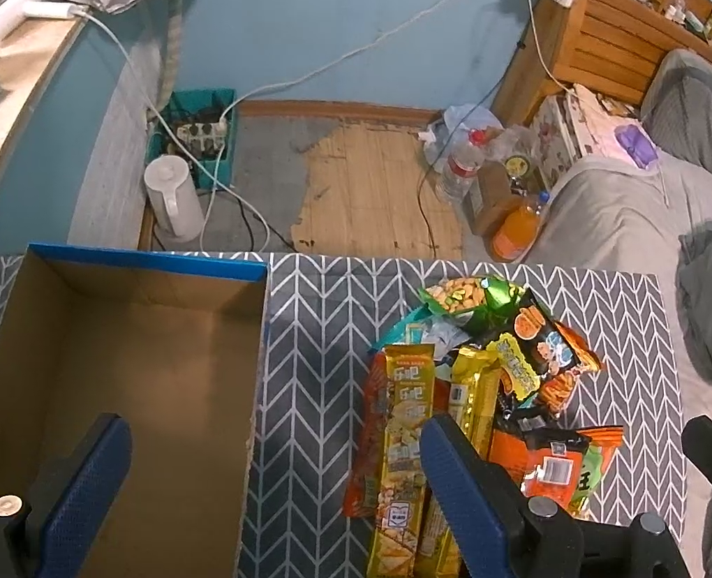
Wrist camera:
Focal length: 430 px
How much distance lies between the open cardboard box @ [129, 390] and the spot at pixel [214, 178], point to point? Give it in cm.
92.5
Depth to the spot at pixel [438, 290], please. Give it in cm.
43.7
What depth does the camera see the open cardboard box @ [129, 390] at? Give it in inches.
14.1
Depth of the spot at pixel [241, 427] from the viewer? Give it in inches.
14.4
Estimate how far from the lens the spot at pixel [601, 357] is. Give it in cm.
46.3
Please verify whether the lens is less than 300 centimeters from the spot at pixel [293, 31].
Yep
